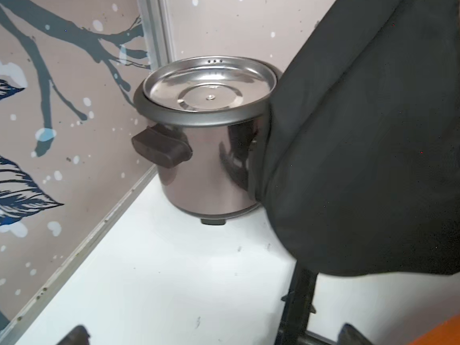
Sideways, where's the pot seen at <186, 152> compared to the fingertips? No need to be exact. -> 3 centimeters left
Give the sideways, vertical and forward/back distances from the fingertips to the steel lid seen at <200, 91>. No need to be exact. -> 1 centimeter left, 3 centimeters up and 34 centimeters forward
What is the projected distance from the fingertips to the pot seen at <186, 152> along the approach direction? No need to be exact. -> 23 centimeters
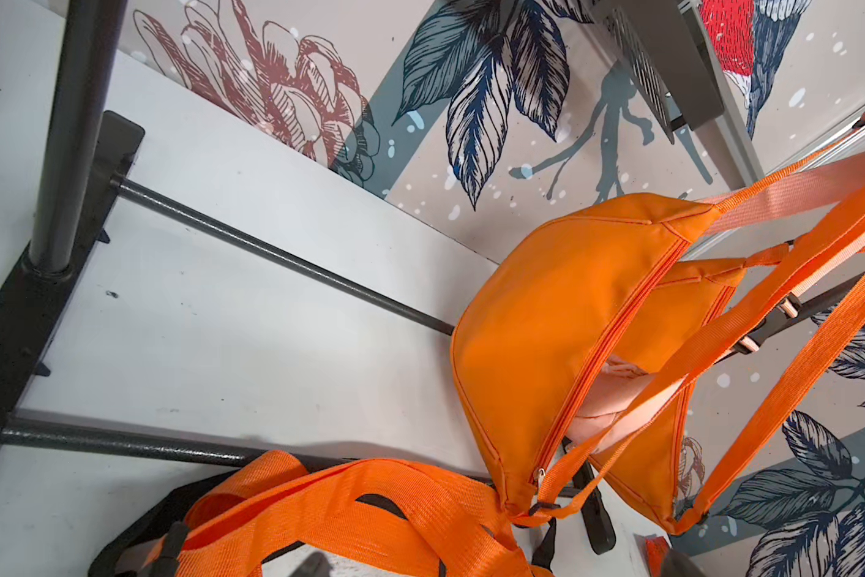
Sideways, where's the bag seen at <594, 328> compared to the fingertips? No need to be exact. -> 9 centimeters right
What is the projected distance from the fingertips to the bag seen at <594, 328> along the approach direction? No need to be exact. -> 26 centimeters
